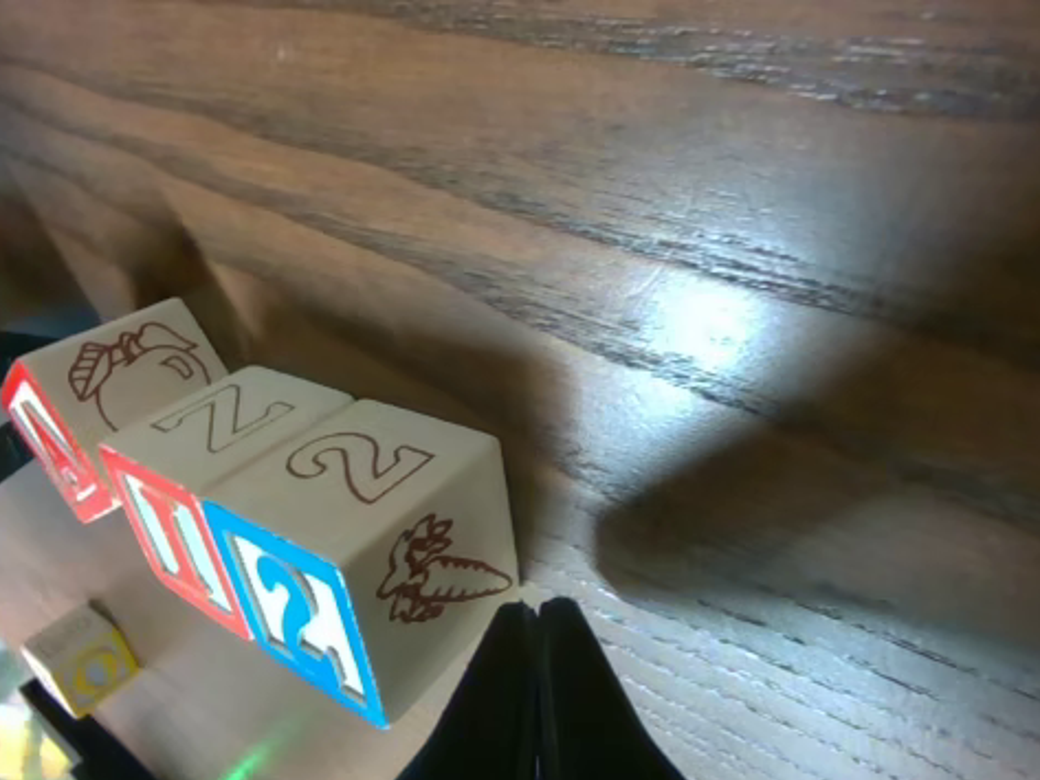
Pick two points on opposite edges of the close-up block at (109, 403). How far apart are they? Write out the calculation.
Actual span ≈ 3.7 cm
Edges: (36, 453), (206, 339)
Span in the image = √((206 − 36)² + (453 − 339)²) = 205 px
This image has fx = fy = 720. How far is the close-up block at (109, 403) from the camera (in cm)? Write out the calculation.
Distance from the camera = focal length × actual span ÷ span in the image = 720 × 3.7 ÷ 205 = 13.0 cm
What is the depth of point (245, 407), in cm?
11.4
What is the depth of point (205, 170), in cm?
11.1
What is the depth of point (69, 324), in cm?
17.6
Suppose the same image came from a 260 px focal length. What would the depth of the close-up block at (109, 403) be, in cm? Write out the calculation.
Distance from the camera = focal length × actual span ÷ span in the image = 260 × 3.7 ÷ 205 = 4.7 cm
